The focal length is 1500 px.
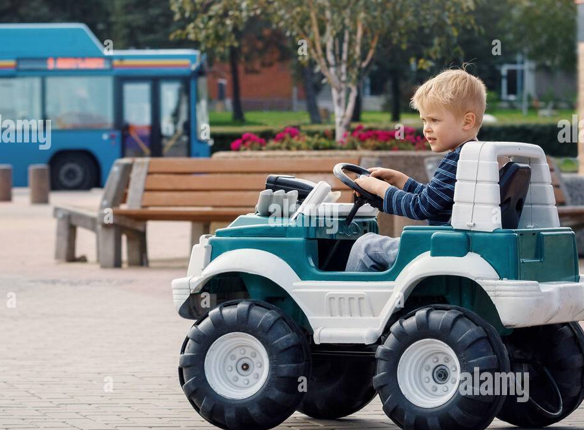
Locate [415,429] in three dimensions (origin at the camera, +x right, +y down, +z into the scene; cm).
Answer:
(46, 80, 563)

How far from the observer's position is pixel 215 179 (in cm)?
1370

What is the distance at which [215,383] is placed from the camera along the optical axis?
19.6 feet

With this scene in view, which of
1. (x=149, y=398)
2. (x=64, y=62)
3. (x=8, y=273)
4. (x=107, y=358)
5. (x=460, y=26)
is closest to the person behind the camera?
(x=149, y=398)

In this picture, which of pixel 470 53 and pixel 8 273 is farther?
pixel 470 53

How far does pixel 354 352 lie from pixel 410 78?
60.6 m

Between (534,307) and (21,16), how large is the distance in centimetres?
4568

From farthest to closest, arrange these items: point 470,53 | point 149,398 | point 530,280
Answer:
point 470,53
point 149,398
point 530,280

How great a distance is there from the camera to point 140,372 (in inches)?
304

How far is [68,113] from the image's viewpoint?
30710 mm

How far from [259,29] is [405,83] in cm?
963

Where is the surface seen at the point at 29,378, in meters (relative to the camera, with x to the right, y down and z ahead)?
(-1.32, 0.82, 7.56)

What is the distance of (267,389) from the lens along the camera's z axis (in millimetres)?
5863

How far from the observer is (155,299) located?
1128 centimetres

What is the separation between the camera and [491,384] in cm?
550

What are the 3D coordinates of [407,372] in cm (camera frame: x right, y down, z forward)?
(44, 59, 566)

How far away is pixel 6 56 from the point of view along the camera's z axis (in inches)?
1201

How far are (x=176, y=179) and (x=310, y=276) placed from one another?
799 centimetres

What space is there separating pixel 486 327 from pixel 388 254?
574 mm

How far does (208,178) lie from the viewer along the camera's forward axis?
45.1ft

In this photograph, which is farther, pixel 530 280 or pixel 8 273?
pixel 8 273

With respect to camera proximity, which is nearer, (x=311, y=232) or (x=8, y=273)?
(x=311, y=232)

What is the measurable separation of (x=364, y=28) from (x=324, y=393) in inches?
679
